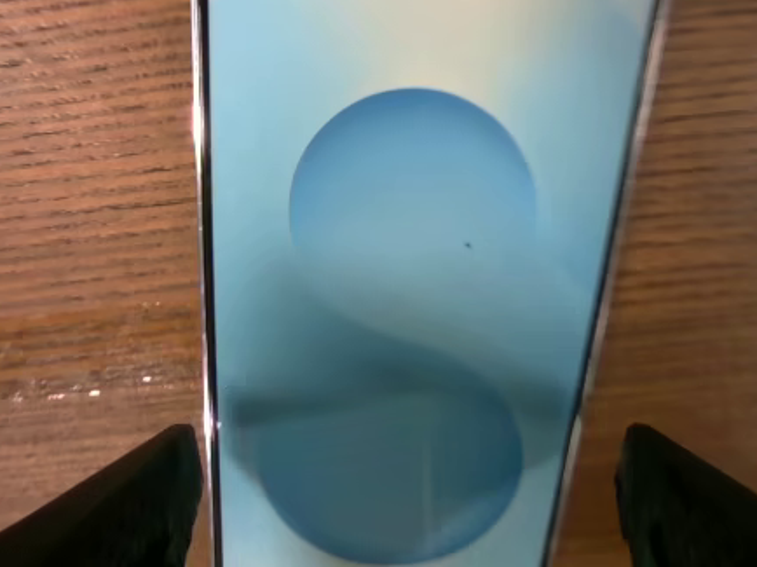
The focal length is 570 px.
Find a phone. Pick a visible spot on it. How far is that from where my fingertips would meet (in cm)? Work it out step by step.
Where the fingertips would meet: at (408, 455), depth ≈ 9.5 cm
Phone: at (426, 68), depth ≈ 9.0 cm
Ahead = object depth - fingertip depth = 9.0 - 9.5 = -0.5 cm
Right of the fingertips ≈ 0.3 cm
Down from the fingertips ≈ -6.3 cm
Straight-line distance = √(ahead² + right² + down²) = √((-0.5)² + 0.3² + (-6.3)²) = 6.3 cm
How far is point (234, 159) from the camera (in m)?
0.09
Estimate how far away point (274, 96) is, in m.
0.09
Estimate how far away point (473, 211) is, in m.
0.10
